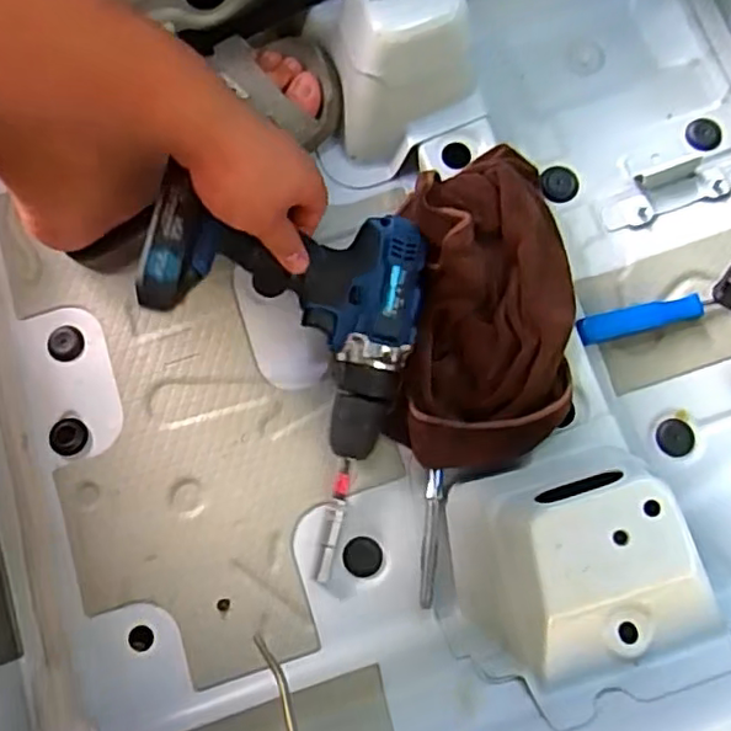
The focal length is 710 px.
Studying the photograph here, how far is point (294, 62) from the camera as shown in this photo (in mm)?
594

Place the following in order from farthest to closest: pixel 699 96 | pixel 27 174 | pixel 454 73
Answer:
pixel 699 96, pixel 454 73, pixel 27 174

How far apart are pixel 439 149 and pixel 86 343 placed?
33.5 cm

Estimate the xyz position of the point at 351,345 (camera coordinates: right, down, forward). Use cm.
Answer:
(-1.1, -1.5, 53.3)

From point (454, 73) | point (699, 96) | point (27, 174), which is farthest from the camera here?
point (699, 96)

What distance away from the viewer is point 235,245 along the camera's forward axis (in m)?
0.512

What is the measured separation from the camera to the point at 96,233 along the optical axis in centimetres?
56.0

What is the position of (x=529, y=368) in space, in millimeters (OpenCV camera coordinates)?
(120, 2, 517)

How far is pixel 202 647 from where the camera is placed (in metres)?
0.537

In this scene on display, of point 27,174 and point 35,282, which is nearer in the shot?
point 27,174

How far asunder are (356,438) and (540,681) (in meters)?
0.207

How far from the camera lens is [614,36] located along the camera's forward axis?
0.642 metres

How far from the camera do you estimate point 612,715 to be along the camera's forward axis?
0.417 m

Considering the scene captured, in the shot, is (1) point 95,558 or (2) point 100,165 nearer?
(2) point 100,165

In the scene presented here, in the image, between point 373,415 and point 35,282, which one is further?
point 35,282

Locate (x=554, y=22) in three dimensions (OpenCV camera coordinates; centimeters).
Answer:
(17.2, -31.2, 64.6)

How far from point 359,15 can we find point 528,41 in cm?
19.8

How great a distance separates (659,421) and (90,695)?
1.604 ft

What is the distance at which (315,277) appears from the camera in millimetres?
533

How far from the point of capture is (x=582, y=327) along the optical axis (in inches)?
22.20

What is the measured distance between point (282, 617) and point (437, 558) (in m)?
0.127

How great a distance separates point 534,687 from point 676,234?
0.382 metres

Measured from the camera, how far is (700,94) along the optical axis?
2.037 feet
